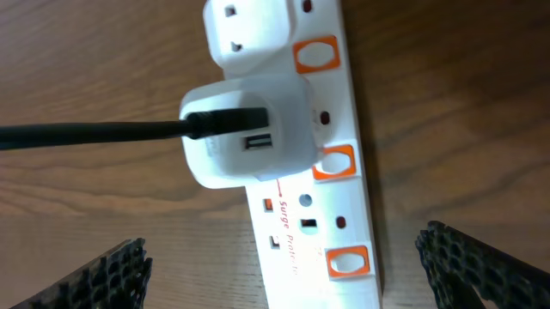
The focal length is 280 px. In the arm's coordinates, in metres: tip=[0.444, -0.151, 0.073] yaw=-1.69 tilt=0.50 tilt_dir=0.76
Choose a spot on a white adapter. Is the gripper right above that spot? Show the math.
White adapter: pixel (294, 129)
Where the gripper would land: (314, 207)
Offset right in the picture ≈ -0.002 m
Offset up in the picture ≈ 0.042 m
Picture right, in the arm's axes = (cos(yaw), sin(yaw)) = (cos(-1.69), sin(-1.69)) = (-0.119, -0.993)
Picture up, in the arm's axes = (-sin(yaw), cos(yaw)) = (0.993, -0.119)
Move = offset right · picture right + offset up · picture up = -0.002 · (-0.119, -0.993) + 0.042 · (0.993, -0.119) = (0.042, -0.003) m
New position = tip + move = (0.444, -0.151) + (0.042, -0.003) = (0.486, -0.154) m
Length of the move = √(0.042² + (-0.003)²) = 0.042 m
Lined up (within 0.02 m)? 0.042 ≥ 0.02, so no
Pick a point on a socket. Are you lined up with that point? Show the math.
Socket: pixel (292, 240)
Where the gripper would land: (314, 207)
Offset right in the picture ≈ -0.013 m
Offset up in the picture ≈ -0.022 m
Picture right, in the arm's axes = (cos(yaw), sin(yaw)) = (cos(-1.69), sin(-1.69)) = (-0.119, -0.993)
Picture up, in the arm's axes = (-sin(yaw), cos(yaw)) = (0.993, -0.119)
Move = offset right · picture right + offset up · picture up = -0.013 · (-0.119, -0.993) + (-0.022) · (0.993, -0.119) = (-0.020, 0.016) m
New position = tip + move = (0.444, -0.151) + (-0.020, 0.016) = (0.424, -0.135) m
Length of the move = √((-0.020)² + 0.016²) = 0.026 m
Lined up (within 0.02 m)? 0.026 ≥ 0.02, so no
